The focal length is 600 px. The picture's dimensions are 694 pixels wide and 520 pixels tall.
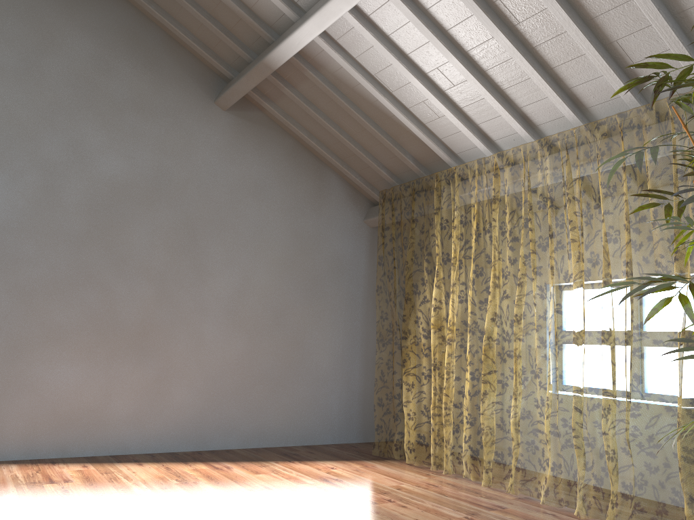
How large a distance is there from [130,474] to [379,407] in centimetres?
1245

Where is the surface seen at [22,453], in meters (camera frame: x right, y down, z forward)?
(-2.50, 1.50, 4.63)

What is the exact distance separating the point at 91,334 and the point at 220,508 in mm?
2167

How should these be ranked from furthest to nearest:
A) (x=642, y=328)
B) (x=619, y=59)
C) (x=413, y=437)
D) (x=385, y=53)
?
(x=413, y=437) > (x=642, y=328) > (x=385, y=53) > (x=619, y=59)

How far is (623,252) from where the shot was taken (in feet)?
35.8

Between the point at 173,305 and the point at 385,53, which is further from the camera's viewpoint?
the point at 173,305

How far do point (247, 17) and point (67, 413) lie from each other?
11.4ft

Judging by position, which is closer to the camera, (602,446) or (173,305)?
(173,305)

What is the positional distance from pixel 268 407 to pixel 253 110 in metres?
2.93

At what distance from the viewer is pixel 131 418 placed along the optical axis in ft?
16.7

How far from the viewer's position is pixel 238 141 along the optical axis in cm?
588

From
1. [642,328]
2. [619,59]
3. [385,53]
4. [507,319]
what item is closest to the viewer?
[619,59]

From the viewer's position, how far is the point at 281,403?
5856mm

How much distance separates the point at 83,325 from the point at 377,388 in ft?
39.7

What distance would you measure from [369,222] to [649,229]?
283 inches

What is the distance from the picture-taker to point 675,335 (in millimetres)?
9663

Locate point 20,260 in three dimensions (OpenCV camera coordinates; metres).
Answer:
(-2.58, 0.00, 4.75)

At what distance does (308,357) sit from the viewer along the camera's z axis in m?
6.07

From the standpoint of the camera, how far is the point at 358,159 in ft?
19.9

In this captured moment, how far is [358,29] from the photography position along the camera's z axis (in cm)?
438

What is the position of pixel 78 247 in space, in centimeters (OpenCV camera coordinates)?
(-223, -10, 500)

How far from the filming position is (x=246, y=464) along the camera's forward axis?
489cm

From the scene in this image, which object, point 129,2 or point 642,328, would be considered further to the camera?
point 642,328
